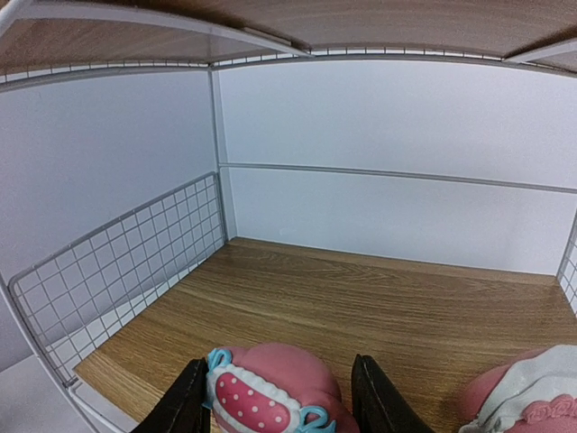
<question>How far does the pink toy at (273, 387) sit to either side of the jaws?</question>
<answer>left by 0.002 meters</answer>
